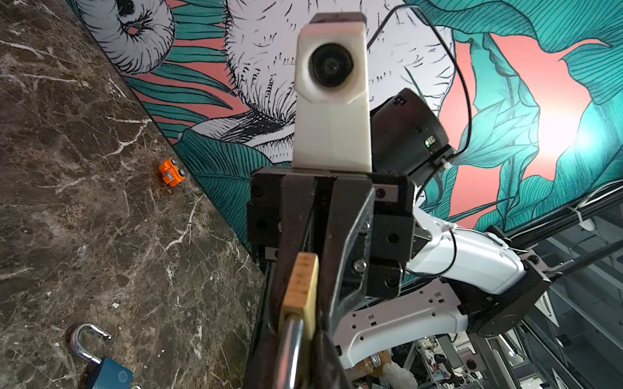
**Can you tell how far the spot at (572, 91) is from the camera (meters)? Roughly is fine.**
Approx. 0.63 meters

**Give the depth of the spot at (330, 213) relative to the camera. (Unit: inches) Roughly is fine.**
Approx. 5 inches

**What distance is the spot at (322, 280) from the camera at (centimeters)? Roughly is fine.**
Approx. 10 centimeters

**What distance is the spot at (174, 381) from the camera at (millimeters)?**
Approx. 331 millimeters

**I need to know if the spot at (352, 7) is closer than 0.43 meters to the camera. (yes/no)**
No

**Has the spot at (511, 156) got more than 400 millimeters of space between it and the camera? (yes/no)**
Yes

